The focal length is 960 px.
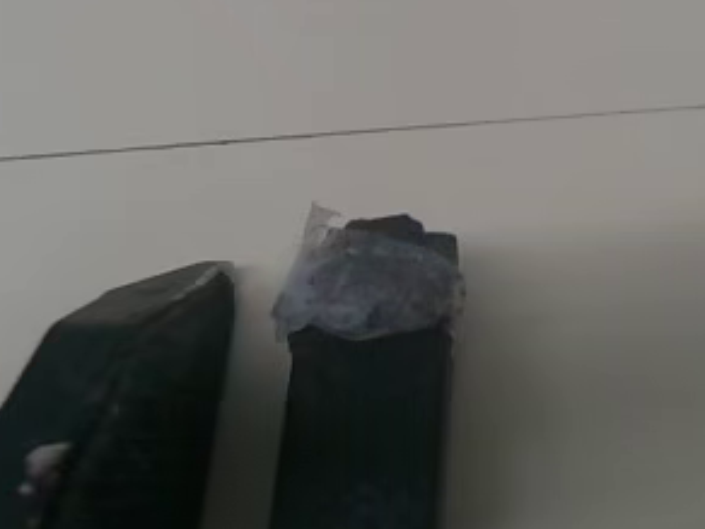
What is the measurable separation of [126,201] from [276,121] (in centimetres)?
1.9

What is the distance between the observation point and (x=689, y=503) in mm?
90

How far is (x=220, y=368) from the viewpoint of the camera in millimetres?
98

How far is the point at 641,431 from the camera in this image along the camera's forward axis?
0.09m

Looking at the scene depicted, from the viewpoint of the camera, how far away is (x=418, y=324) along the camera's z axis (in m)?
0.09

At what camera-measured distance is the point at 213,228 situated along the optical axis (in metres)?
0.11

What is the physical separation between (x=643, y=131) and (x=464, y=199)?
2.3 cm

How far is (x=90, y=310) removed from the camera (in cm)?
8.6

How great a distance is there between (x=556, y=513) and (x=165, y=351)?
0.130 ft

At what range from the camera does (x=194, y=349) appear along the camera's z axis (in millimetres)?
89

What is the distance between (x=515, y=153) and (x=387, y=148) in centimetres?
1.5

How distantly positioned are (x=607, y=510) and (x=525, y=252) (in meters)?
0.03

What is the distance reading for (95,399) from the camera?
0.07 metres

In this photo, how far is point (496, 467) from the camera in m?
0.09

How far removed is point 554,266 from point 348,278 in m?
0.03

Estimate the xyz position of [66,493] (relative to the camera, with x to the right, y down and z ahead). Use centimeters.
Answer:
(-1.9, 1.5, 6.6)

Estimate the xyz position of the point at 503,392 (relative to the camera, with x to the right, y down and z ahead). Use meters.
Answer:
(0.016, 0.013, 0.097)

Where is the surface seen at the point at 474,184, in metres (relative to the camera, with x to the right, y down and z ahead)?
(0.014, -0.009, 0.108)
